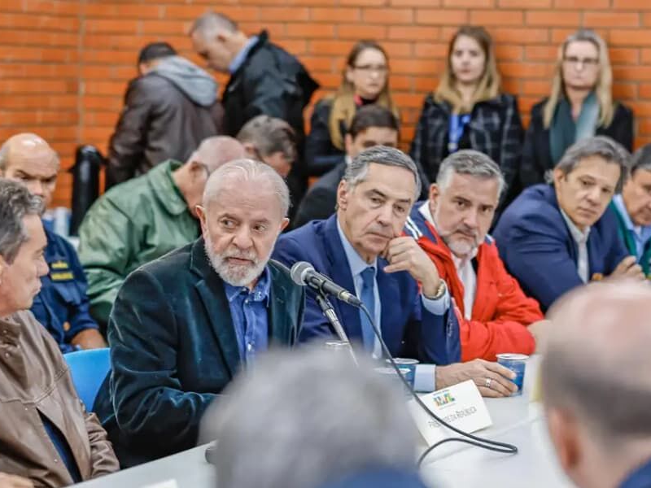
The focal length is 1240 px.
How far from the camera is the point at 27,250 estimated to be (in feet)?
8.44

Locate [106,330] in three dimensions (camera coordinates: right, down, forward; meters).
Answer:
(-0.81, 0.32, 4.60)

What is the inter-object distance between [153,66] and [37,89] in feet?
2.84

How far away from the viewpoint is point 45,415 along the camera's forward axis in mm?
2583

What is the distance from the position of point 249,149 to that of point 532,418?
8.50 feet

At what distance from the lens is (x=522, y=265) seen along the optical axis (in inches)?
174

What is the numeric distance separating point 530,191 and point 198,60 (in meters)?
2.95

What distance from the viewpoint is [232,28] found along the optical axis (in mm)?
6401

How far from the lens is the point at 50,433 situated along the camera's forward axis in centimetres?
261

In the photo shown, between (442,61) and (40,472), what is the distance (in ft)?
15.1

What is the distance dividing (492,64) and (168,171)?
2216 millimetres

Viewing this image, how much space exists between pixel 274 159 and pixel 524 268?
4.38 feet

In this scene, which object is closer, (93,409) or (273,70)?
(93,409)

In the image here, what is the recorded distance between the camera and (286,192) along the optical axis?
298 cm

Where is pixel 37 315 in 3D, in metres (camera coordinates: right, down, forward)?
(-0.94, 0.23, 4.02)

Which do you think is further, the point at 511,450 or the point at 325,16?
the point at 325,16

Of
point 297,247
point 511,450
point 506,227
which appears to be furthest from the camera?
point 506,227

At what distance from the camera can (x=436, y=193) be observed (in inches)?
156

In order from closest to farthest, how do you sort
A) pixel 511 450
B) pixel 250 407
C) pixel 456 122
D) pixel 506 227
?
pixel 250 407 → pixel 511 450 → pixel 506 227 → pixel 456 122

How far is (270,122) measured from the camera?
532 centimetres

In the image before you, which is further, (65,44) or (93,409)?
(65,44)

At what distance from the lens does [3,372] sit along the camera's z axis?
2.51 metres

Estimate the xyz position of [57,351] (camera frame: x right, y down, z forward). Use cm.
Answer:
(-60, 24, 279)
